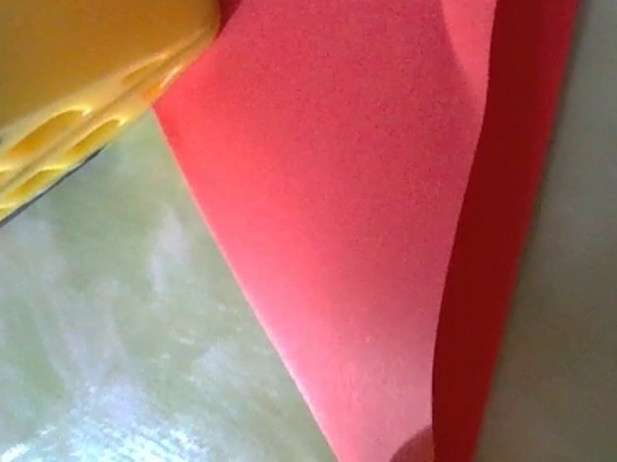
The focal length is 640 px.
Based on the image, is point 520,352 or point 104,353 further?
point 104,353

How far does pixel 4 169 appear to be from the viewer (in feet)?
0.251

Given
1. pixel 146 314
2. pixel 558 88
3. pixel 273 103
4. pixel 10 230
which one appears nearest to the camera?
pixel 558 88

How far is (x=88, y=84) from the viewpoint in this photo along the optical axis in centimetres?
7.1

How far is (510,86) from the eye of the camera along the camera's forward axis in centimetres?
6.8

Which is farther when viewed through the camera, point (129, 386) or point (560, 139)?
point (129, 386)

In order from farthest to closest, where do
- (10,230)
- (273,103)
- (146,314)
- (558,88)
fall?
(10,230) → (146,314) → (273,103) → (558,88)

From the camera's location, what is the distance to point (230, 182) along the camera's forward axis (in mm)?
98

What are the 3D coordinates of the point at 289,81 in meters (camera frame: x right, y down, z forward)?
(-0.002, -0.020, 0.086)

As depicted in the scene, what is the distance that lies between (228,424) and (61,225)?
55 millimetres

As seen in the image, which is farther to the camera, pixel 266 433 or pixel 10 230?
pixel 10 230

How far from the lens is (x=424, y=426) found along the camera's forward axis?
0.279 ft

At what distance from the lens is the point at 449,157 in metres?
0.074

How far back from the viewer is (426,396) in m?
0.084

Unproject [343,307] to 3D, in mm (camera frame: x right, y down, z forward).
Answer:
(5, 11, 89)

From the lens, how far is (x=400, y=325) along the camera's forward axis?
0.084m

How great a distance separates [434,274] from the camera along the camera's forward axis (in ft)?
0.258

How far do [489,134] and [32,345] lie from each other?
12.9cm

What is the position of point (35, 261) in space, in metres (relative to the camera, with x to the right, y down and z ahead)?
(-0.061, 0.007, 0.146)

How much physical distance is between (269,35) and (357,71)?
0.014m

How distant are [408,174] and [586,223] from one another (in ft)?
0.070
